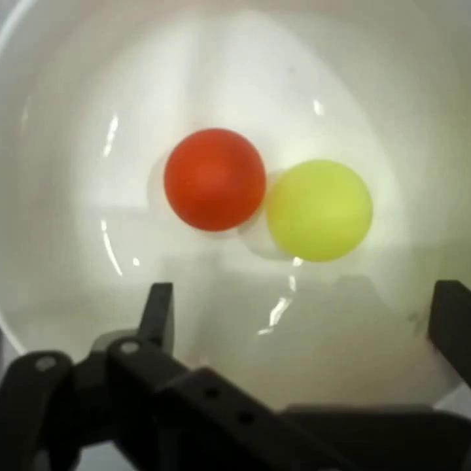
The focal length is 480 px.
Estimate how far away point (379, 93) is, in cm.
18.7
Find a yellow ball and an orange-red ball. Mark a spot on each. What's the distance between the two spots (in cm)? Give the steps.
Yellow ball: pixel (318, 198), depth ~ 18.3 cm
Orange-red ball: pixel (216, 178), depth ~ 17.6 cm
Offset in the image plane ~ 3.9 cm
Depth offset = 18.3 - 17.6 = 0.7 cm
Distance = sqrt(offset in the image plane**2 + depth offset**2) = sqrt(3.9**2 + 0.7**2) = 4.0 cm
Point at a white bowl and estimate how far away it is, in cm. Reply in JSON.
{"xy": [393, 87], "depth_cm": 18.2}
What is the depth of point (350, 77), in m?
0.191
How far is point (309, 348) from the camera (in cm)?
20.6
